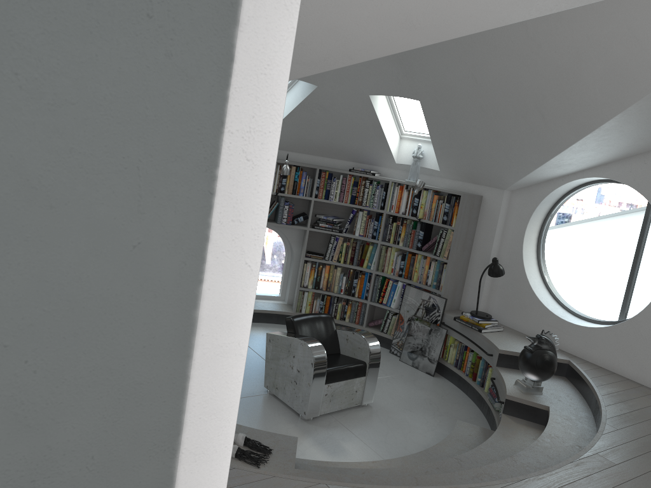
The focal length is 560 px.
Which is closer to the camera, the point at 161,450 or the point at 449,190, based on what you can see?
the point at 161,450

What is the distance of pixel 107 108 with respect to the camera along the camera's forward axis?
48.0 inches

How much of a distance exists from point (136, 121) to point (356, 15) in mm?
1577

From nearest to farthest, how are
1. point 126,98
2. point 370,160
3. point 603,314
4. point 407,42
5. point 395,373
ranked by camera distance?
point 126,98
point 407,42
point 395,373
point 370,160
point 603,314

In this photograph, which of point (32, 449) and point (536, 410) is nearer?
point (32, 449)

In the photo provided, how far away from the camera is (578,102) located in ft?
14.0

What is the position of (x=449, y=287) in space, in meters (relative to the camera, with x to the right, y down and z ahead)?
(1.42, 0.69, 6.44)

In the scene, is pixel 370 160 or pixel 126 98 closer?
pixel 126 98

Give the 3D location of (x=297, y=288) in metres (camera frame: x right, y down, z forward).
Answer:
(-0.36, 0.78, 7.16)

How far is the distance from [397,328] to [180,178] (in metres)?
5.70

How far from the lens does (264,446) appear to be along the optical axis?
3.33 m

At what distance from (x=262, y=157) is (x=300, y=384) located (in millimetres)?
3718

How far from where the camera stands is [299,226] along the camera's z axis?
7.01m

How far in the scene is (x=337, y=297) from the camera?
7273mm

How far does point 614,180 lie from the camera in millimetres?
5366

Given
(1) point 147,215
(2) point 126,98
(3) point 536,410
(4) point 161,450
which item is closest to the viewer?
(2) point 126,98

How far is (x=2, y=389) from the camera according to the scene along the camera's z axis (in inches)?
48.0

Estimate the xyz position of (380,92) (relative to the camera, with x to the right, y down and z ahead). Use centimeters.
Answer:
(57, -140, 585)

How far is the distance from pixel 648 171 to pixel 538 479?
324cm

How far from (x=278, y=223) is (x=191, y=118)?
562 cm

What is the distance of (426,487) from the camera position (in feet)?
9.57

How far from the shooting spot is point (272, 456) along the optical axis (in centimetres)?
327

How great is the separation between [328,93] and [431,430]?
138 inches
